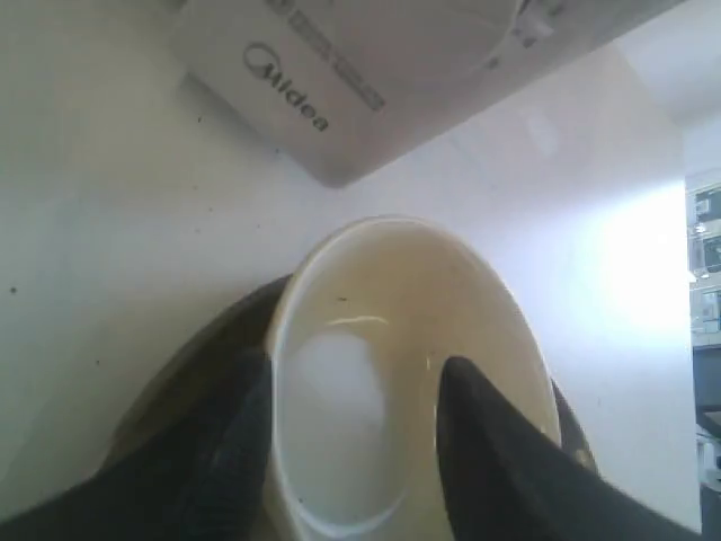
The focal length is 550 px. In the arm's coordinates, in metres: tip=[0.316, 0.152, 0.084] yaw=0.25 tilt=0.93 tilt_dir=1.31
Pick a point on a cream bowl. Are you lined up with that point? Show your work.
Cream bowl: pixel (394, 293)
Where the gripper would land if lowered straight down: (207, 427)
Offset right in the picture ≈ 0.063 m
Offset up in the picture ≈ 0.054 m
Picture right, in the arm's axes = (cos(yaw), sin(yaw)) = (cos(0.25), sin(0.25)) = (0.969, 0.247)
Picture up, in the arm's axes = (-sin(yaw), cos(yaw)) = (-0.247, 0.969)
Move = offset right × picture right + offset up × picture up = 0.063 × (0.969, 0.247) + 0.054 × (-0.247, 0.969) = (0.048, 0.068) m
Goal = tip + move = (0.316, 0.152) + (0.048, 0.068) = (0.364, 0.220) m
Length of the move = √(0.048² + 0.068²) = 0.083 m
Lined up (within 0.02 m)? 0.083 ≥ 0.02, so no
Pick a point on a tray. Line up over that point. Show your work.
Tray: pixel (186, 384)
Where the gripper would land if lowered straight down: (207, 427)
Offset right in the picture ≈ -0.013 m
Offset up in the picture ≈ 0.010 m
Picture right, in the arm's axes = (cos(yaw), sin(yaw)) = (cos(0.25), sin(0.25)) = (0.969, 0.247)
Picture up, in the arm's axes = (-sin(yaw), cos(yaw)) = (-0.247, 0.969)
Move = offset right × picture right + offset up × picture up = -0.013 × (0.969, 0.247) + 0.010 × (-0.247, 0.969) = (-0.015, 0.006) m
Goal = tip + move = (0.316, 0.152) + (-0.015, 0.006) = (0.301, 0.158) m
Length of the move = √((-0.015)² + 0.006²) = 0.016 m
Lined up before moving (within 0.02 m)? 0.016 < 0.02, so yes
